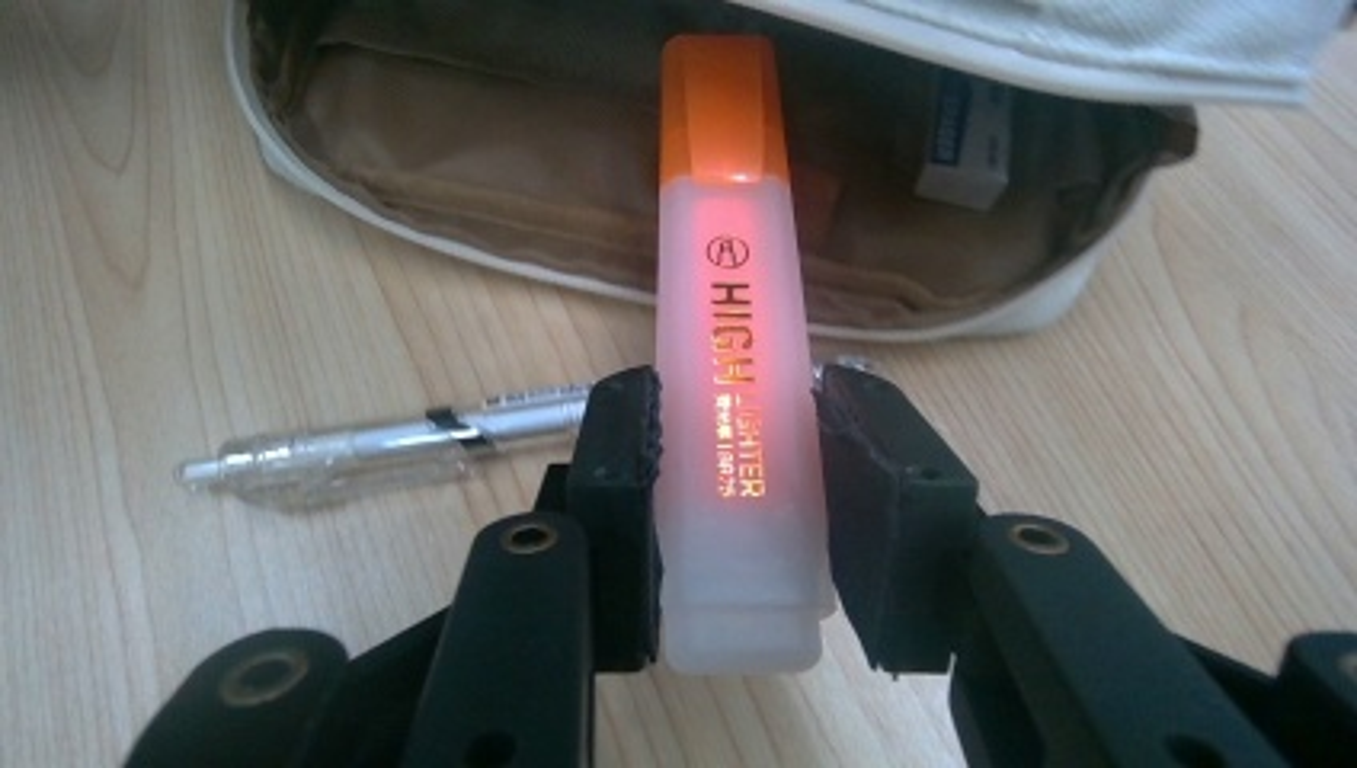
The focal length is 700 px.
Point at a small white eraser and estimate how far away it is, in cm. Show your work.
Pixel: (968, 145)
Endpoints: (937, 135), (1009, 150)
Apparent span = sqrt((1009 - 937)**2 + (150 - 135)**2) = 74 px
Physical span ~ 1.7 cm
Depth = focal length * physical span / apparent span = 700 * 1.7 / 74 = 16.1 cm
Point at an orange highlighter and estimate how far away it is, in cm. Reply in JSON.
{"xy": [728, 321], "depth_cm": 9.1}
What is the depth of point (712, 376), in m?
0.089
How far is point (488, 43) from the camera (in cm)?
18.7
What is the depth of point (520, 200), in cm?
16.8
